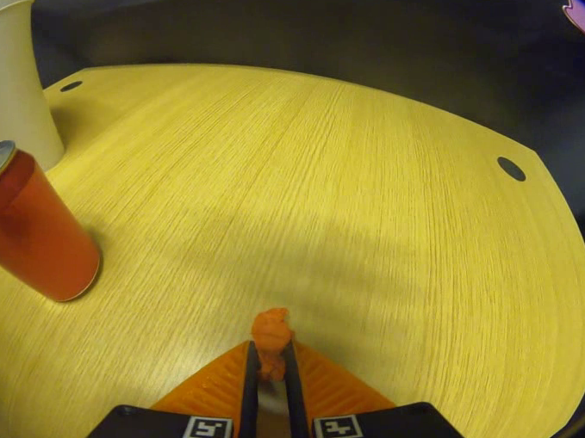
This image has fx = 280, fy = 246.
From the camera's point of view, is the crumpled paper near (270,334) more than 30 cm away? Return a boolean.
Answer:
False
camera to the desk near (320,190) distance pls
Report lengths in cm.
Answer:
About 22.6 cm.
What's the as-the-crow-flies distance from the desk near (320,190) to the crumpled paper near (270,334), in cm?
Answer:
About 13.7 cm.
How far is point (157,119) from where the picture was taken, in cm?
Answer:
About 28.2 cm.
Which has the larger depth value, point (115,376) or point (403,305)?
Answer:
Point (403,305).
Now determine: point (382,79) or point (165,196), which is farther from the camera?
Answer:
Point (382,79).
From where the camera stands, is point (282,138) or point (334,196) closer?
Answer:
Point (334,196).
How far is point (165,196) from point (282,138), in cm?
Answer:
About 13.5 cm.
